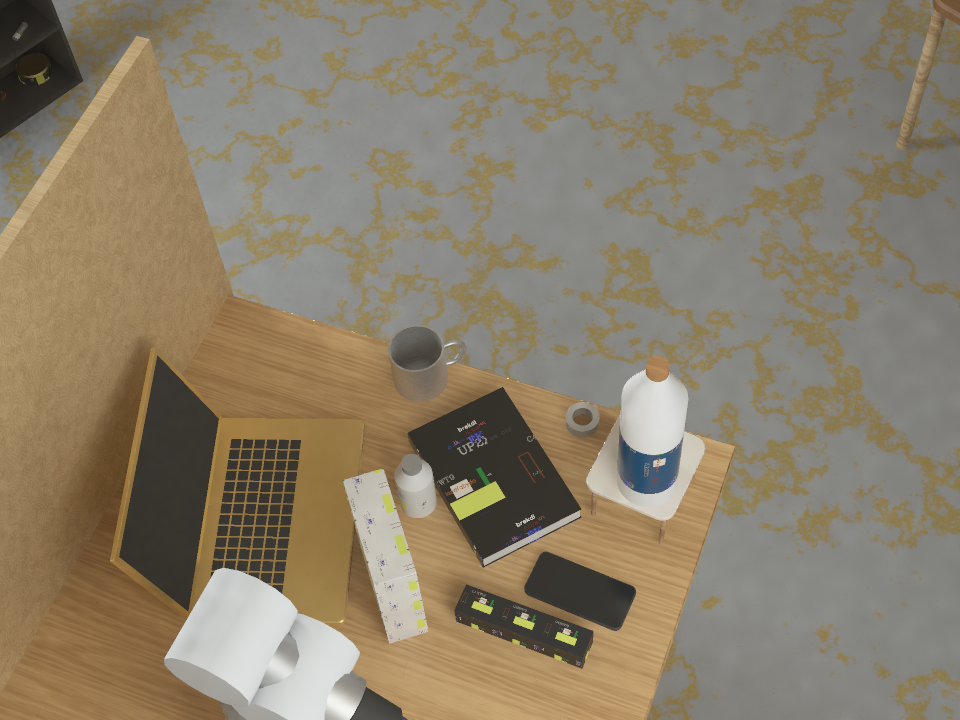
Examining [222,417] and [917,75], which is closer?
[222,417]

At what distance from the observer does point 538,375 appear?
3.155 m

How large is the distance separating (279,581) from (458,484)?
1.000 ft

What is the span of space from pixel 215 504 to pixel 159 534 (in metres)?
0.161

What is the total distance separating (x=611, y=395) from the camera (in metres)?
3.119

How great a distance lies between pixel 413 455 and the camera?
218.5cm

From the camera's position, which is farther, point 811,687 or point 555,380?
point 555,380

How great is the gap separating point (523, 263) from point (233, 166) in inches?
29.40

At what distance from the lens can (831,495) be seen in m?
2.968

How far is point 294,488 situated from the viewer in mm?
2292

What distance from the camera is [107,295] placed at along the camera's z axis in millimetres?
2114

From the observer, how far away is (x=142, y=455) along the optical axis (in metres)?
2.124

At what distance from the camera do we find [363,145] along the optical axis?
3.525 m

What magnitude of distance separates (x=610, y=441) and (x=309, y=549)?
0.480 m

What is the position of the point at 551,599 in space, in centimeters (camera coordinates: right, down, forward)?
(10.5, 35.1, 217.7)

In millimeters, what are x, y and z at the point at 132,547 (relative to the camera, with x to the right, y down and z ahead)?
(-483, 260, 2064)

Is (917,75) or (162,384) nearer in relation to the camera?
(162,384)
